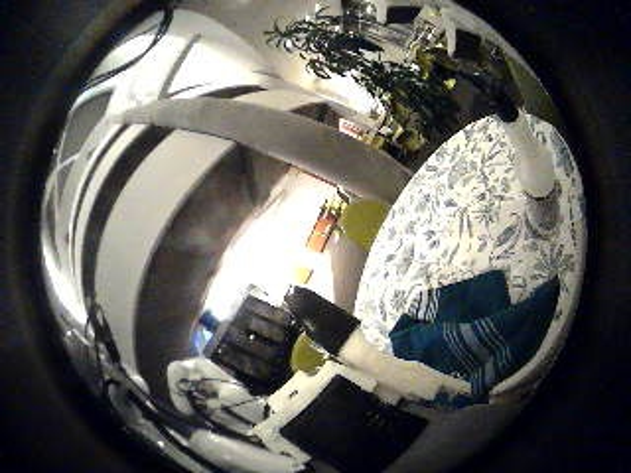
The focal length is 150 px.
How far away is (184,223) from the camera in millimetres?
1434

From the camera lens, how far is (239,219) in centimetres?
268.6

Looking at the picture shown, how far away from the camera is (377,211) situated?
133.4 centimetres

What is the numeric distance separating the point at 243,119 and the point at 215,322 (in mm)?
4394

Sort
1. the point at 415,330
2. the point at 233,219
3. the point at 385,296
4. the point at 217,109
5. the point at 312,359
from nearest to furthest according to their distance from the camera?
the point at 415,330 → the point at 385,296 → the point at 312,359 → the point at 217,109 → the point at 233,219

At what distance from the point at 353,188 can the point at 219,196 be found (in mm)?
1785

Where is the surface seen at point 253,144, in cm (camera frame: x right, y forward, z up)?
(-71.7, 157.0, 106.3)

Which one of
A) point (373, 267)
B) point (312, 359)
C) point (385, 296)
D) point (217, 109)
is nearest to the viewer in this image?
point (385, 296)

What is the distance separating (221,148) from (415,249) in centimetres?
216.8

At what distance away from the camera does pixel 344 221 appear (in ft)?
4.54

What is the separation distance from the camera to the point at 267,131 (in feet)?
4.78

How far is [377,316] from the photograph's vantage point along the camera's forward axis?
446 millimetres

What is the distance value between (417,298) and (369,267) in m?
0.38

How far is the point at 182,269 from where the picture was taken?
166.4 centimetres

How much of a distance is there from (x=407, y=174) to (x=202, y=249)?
2983 millimetres

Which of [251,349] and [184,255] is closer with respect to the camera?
[184,255]

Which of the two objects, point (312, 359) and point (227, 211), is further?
point (227, 211)

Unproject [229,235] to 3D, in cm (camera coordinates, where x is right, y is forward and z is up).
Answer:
(-156.8, 260.7, -4.4)

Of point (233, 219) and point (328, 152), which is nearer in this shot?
point (328, 152)

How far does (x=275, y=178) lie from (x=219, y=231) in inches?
60.46

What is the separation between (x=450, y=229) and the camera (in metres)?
0.31

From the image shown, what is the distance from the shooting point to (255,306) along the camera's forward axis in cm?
360.9

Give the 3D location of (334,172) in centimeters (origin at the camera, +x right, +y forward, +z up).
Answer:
(23.2, 157.7, 67.0)
